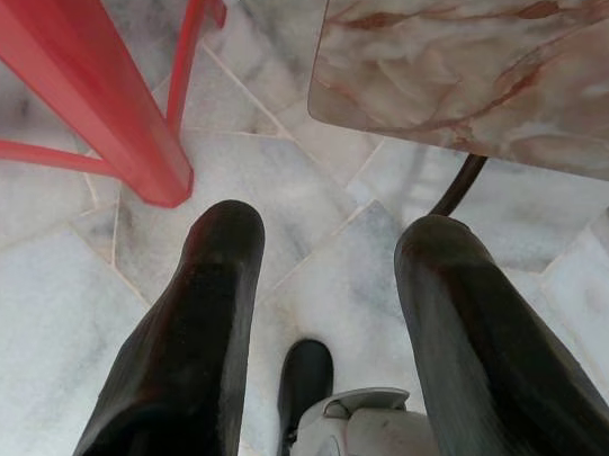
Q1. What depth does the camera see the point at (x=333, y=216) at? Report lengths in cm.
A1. ~67.6 cm

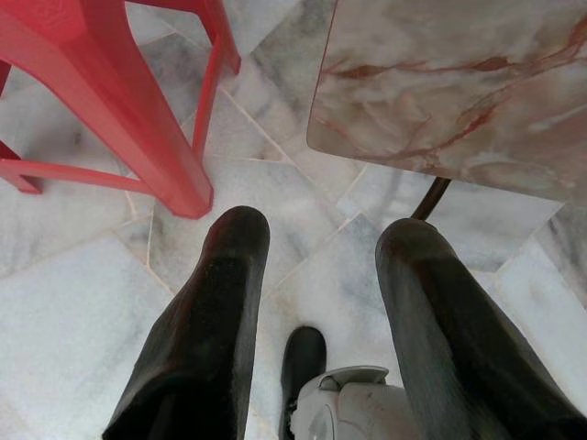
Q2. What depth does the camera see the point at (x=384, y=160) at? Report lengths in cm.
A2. ~42.9 cm

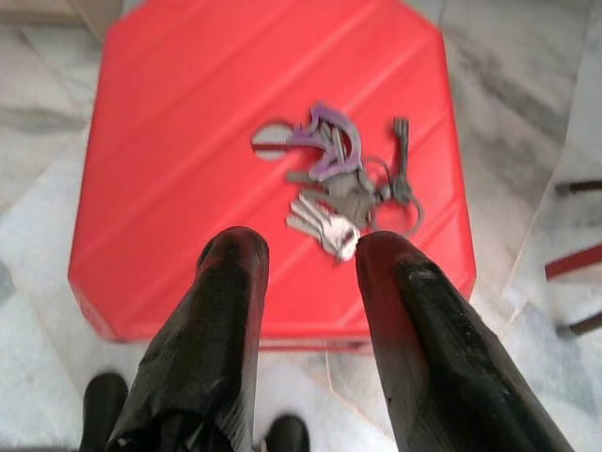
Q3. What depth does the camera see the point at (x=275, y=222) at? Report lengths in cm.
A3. ~24.7 cm

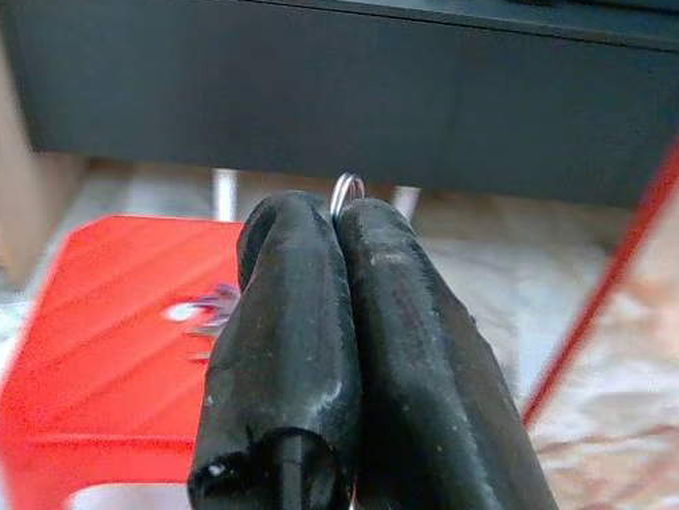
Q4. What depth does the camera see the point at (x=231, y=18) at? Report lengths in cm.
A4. ~85.2 cm

